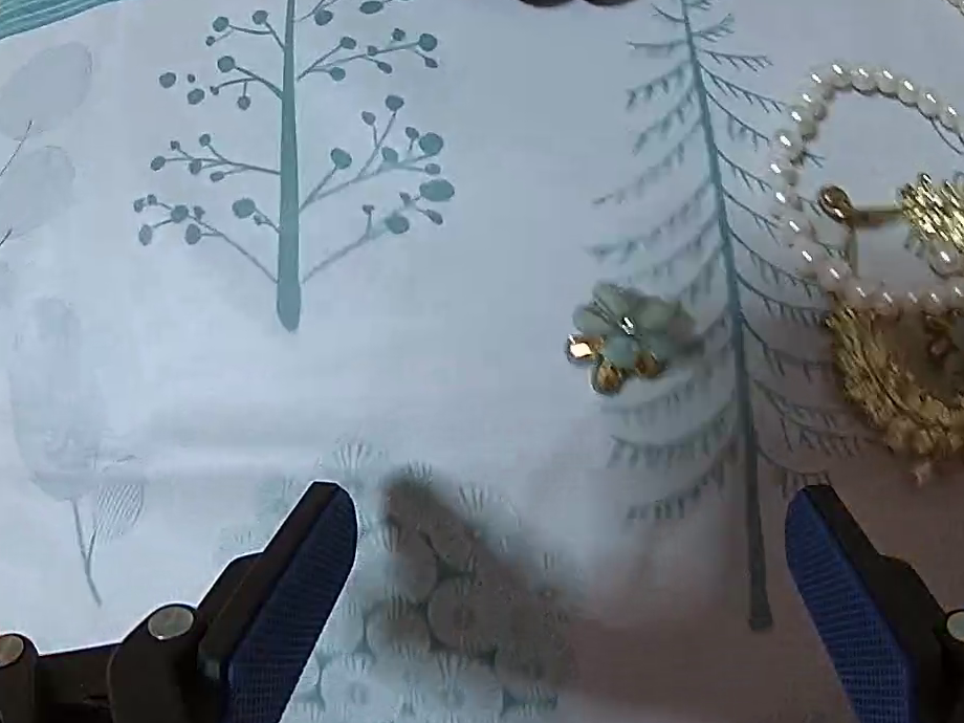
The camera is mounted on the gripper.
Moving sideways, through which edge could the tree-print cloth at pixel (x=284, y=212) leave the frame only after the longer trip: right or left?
right
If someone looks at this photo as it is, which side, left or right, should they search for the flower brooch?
right
